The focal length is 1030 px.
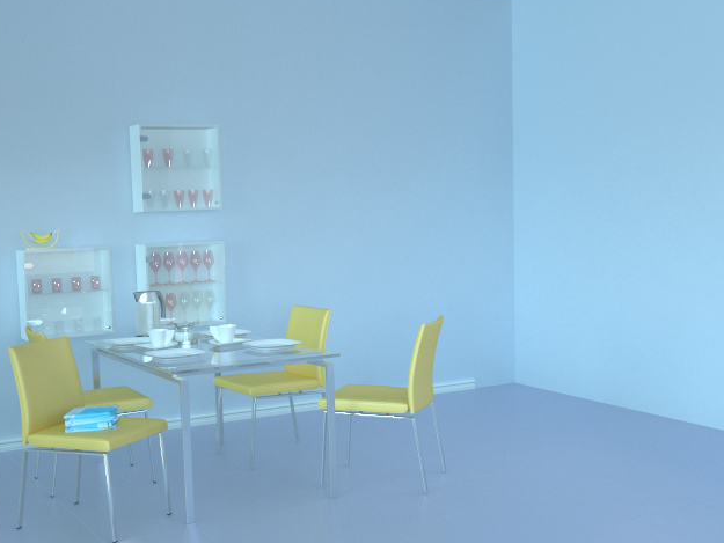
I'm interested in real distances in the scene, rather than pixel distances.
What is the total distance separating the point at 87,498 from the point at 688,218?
3.31 m

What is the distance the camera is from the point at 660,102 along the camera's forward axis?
558 centimetres

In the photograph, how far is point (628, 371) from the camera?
5875mm

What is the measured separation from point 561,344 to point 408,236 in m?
1.14

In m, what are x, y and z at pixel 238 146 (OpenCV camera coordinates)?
(-0.69, -0.69, 5.71)

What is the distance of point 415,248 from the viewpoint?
6.35 metres

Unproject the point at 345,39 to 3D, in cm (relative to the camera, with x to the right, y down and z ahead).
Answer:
(-10, -134, 604)

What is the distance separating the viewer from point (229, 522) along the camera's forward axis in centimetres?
384

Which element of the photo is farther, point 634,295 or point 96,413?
point 634,295

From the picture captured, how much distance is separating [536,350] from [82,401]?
338 cm

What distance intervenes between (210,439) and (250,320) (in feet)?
2.64

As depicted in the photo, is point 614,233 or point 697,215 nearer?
point 697,215

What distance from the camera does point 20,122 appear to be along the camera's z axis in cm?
508

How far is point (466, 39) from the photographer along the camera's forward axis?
6.48 metres

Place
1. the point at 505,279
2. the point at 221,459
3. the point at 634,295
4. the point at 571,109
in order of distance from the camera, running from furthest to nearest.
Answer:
the point at 505,279, the point at 571,109, the point at 634,295, the point at 221,459

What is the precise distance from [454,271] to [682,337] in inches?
59.9

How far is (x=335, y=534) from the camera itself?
12.1 feet

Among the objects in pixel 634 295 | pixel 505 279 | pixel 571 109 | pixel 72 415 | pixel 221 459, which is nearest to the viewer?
pixel 72 415

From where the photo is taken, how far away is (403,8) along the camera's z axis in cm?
624

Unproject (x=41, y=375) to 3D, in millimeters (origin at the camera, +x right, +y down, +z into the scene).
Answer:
(-1236, 401, 3865)

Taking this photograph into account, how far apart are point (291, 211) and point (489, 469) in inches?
80.2

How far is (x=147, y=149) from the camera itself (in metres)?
5.27

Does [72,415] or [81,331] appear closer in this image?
[72,415]
